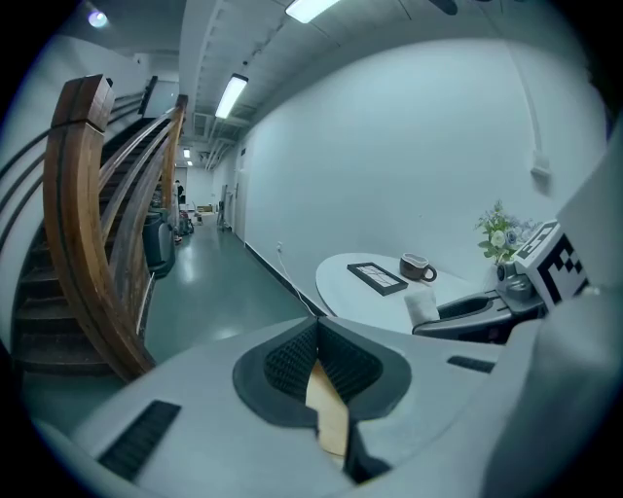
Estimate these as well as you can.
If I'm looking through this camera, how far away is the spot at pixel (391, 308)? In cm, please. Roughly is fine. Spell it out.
twenty-eight centimetres

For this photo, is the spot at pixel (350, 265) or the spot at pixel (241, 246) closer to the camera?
the spot at pixel (350, 265)

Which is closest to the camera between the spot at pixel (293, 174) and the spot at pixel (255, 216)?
the spot at pixel (293, 174)

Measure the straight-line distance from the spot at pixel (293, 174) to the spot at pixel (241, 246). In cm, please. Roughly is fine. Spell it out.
one hundred seventy-five centimetres

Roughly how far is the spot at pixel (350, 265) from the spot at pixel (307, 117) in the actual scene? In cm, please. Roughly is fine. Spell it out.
one hundred forty-three centimetres

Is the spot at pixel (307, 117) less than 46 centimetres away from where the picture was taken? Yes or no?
no

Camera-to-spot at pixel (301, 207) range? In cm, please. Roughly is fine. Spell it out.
one hundred twenty-four centimetres

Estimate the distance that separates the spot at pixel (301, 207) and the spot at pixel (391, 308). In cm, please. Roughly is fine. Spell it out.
one hundred eleven centimetres

